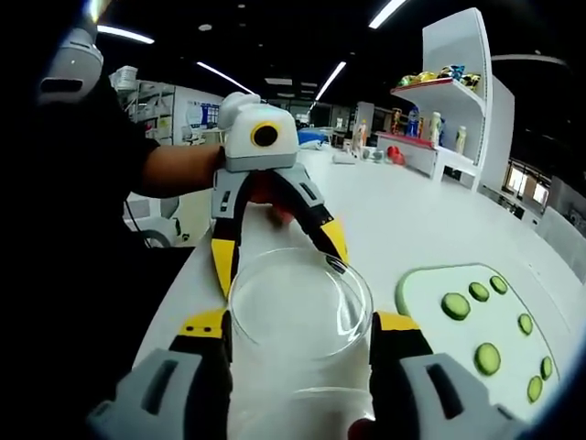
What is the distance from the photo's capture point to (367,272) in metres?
0.181

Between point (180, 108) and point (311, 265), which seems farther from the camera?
point (180, 108)

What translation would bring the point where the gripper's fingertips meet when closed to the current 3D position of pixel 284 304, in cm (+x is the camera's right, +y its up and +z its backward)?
(-2.6, -1.0, -1.3)

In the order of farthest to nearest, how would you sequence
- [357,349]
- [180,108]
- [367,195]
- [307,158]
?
[180,108] → [307,158] → [367,195] → [357,349]

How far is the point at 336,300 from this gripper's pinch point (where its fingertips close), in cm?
2.9

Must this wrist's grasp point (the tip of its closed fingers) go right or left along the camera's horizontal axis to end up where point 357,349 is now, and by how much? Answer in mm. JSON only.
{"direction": "right", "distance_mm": 26}

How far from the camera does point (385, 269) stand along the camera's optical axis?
0.608ft

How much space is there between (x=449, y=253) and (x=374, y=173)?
454 mm

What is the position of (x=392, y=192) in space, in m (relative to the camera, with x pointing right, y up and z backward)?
(0.219, 0.069, -0.434)

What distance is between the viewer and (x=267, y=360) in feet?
0.319

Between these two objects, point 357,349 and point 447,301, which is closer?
point 357,349

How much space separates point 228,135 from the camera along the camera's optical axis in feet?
0.568

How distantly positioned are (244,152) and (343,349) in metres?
0.188

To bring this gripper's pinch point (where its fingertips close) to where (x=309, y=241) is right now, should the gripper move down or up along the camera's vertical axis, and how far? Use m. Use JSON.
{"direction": "up", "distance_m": 0.032}

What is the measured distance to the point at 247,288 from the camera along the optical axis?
0.152 m

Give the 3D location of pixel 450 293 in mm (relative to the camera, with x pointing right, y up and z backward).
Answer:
(142, -70, -137)

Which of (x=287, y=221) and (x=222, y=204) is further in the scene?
(x=287, y=221)

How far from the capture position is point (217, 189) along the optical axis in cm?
17.8

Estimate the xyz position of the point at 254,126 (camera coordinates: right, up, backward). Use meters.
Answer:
(-0.045, 0.087, -0.159)

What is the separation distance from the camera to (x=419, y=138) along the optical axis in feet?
2.552

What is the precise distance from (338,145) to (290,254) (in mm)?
1167

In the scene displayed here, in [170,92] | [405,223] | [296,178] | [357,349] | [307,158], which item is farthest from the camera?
[170,92]

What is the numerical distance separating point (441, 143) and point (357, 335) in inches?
51.13

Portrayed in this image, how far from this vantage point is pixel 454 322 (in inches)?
4.39

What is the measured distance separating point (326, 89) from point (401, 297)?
22.659 feet

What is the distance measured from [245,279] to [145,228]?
1.181 ft

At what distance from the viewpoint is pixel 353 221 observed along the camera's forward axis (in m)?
0.278
